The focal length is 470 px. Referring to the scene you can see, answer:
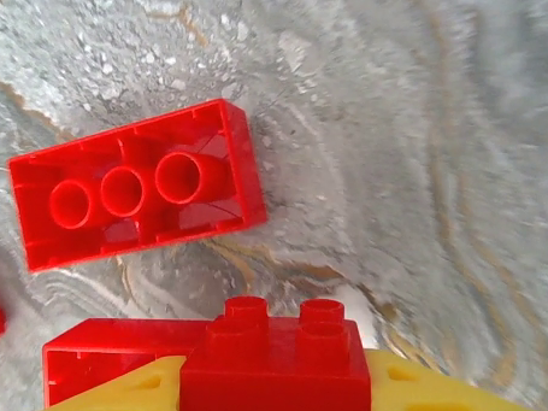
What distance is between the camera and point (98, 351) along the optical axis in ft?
0.309

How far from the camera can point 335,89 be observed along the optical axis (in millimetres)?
127

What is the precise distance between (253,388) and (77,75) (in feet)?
0.386

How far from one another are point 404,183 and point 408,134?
0.51 inches

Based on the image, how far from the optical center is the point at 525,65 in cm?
11.6

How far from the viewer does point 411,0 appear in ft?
0.399

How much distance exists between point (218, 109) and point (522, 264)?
85mm

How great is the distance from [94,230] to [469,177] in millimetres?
102

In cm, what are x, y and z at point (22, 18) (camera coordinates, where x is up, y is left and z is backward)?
(6.0, 8.1, -14.9)

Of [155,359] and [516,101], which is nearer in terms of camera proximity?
[155,359]

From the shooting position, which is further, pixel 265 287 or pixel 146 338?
pixel 265 287

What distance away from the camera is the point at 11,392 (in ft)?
0.512

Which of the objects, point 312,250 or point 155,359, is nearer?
point 155,359

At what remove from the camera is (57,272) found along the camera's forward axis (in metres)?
0.150

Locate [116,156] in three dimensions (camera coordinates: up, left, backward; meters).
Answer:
(0.014, 0.044, -0.130)

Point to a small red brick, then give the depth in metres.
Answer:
(276,401), 0.068 metres

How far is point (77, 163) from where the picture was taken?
0.430ft

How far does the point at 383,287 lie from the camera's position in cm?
12.6
